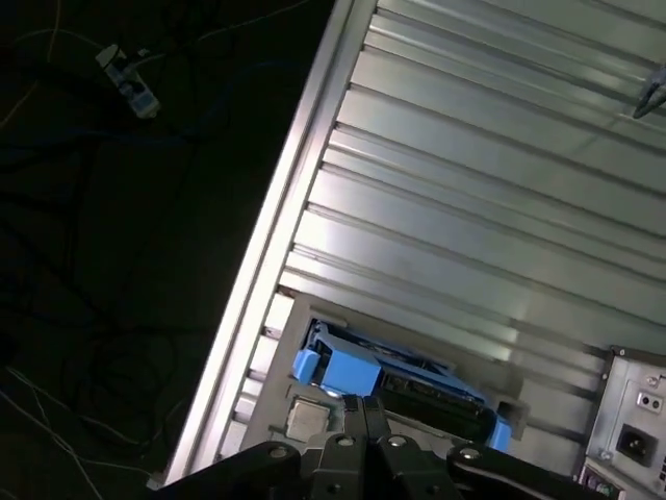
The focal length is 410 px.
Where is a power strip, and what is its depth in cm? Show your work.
Pixel: (121, 72)
Edges: (105, 49), (154, 116)
Span in pixels = √((154 - 105)² + (116 - 49)²) = 83 px
Real span ≈ 23.8 cm
Distance from the camera = focal length · real span / span in pixels = 410 · 23.8 / 83 = 117.6 cm
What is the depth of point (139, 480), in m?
1.166
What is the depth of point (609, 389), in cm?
36.4
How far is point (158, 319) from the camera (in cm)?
117.7
